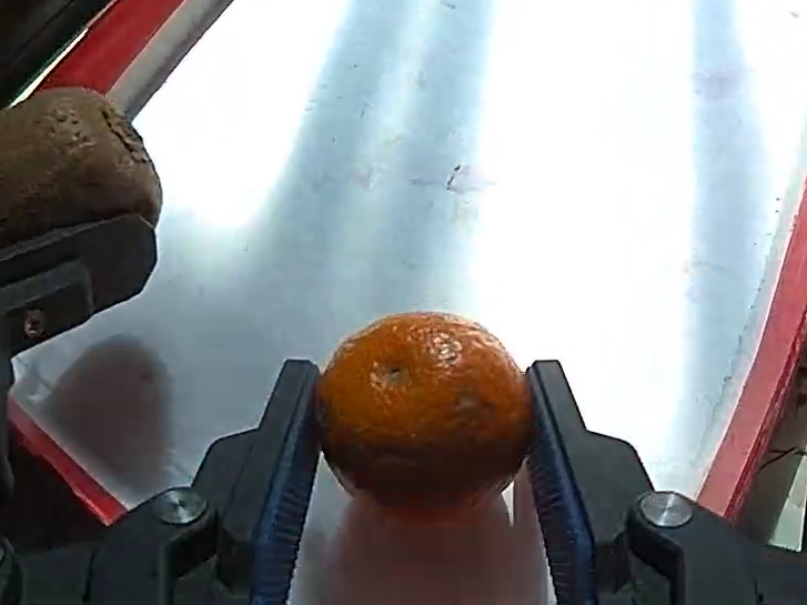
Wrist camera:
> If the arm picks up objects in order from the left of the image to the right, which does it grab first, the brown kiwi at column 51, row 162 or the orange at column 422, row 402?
The brown kiwi
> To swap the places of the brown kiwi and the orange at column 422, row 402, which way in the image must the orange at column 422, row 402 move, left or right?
Left
